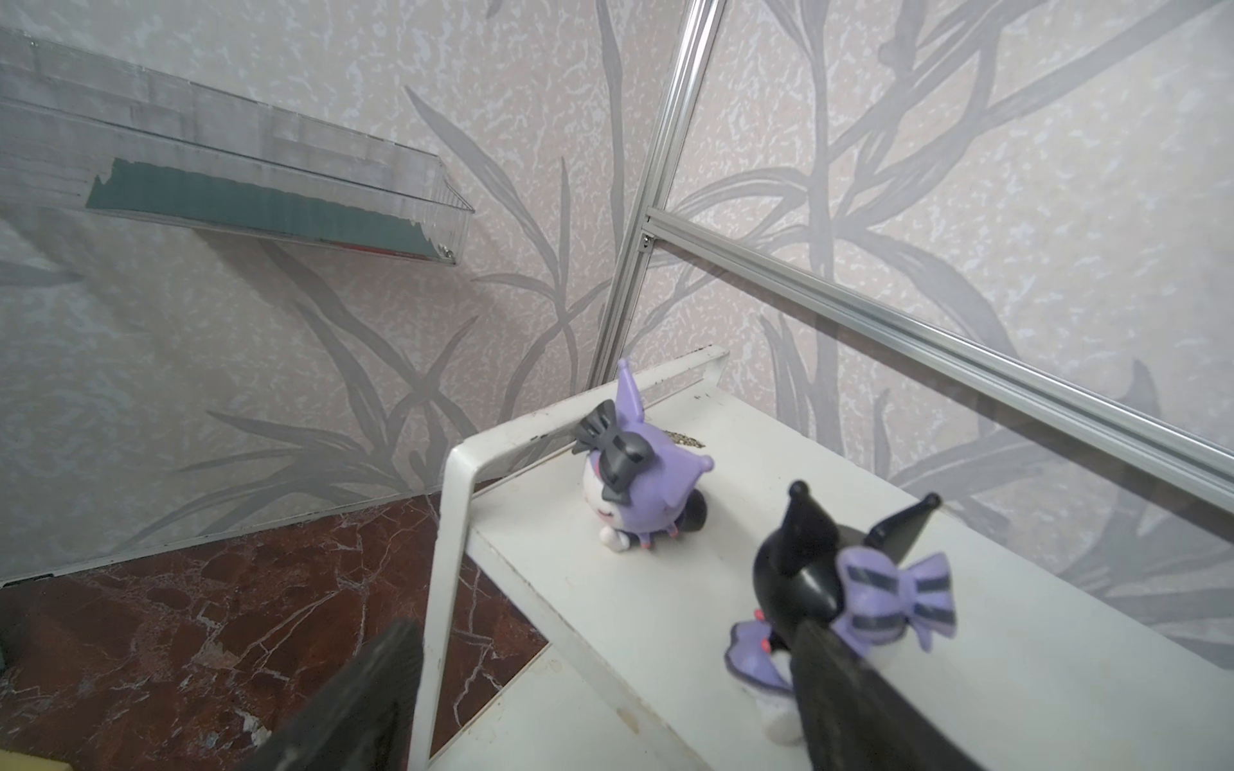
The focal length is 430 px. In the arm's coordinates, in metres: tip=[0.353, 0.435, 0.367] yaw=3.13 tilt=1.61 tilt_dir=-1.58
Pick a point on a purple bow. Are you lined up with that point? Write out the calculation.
Purple bow: at (884, 592)
Going straight down, the gripper lands at: (574, 697)
Error right in the image ≈ 0.053 m
Error up in the image ≈ -0.001 m
Image right, in the arm's axes = (cos(yaw), sin(yaw)) = (cos(3.13), sin(3.13)) = (-1.000, 0.012)
Image up, in the arm's axes = (-sin(yaw), cos(yaw)) = (-0.012, -1.000)
Move = error right × image right + error up × image up = 0.053 × (-1.000, 0.012) + (-0.001) × (-0.012, -1.000) = (-0.053, 0.002) m
New position = tip + move = (0.353, 0.435) + (-0.053, 0.002) = (0.300, 0.437) m
Length of the move = √((-0.053)² + 0.002²) = 0.053 m
Lined up (within 0.02 m)? 0.053 ≥ 0.02, so no
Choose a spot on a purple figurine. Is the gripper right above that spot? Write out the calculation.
Purple figurine: at (640, 475)
Going straight down, the gripper lands at: (574, 697)
Error right in the image ≈ 0.010 m
Error up in the image ≈ 0.040 m
Image right, in the arm's axes = (cos(yaw), sin(yaw)) = (cos(3.13), sin(3.13)) = (-1.000, 0.012)
Image up, in the arm's axes = (-sin(yaw), cos(yaw)) = (-0.012, -1.000)
Move = error right × image right + error up × image up = 0.010 × (-1.000, 0.012) + 0.040 × (-0.012, -1.000) = (-0.010, -0.040) m
New position = tip + move = (0.353, 0.435) + (-0.010, -0.040) = (0.343, 0.395) m
Length of the move = √((-0.010)² + (-0.040)²) = 0.041 m
Lined up (within 0.02 m)? 0.041 ≥ 0.02, so no
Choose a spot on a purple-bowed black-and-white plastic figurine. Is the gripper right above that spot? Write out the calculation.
Purple-bowed black-and-white plastic figurine: at (799, 571)
Going straight down, the gripper lands at: (574, 697)
Error right in the image ≈ 0.043 m
Error up in the image ≈ 0.009 m
Image right, in the arm's axes = (cos(yaw), sin(yaw)) = (cos(3.13), sin(3.13)) = (-1.000, 0.012)
Image up, in the arm's axes = (-sin(yaw), cos(yaw)) = (-0.012, -1.000)
Move = error right × image right + error up × image up = 0.043 × (-1.000, 0.012) + 0.009 × (-0.012, -1.000) = (-0.043, -0.008) m
New position = tip + move = (0.353, 0.435) + (-0.043, -0.008) = (0.310, 0.427) m
Length of the move = √((-0.043)² + (-0.008)²) = 0.044 m
Lined up (within 0.02 m)? 0.044 ≥ 0.02, so no
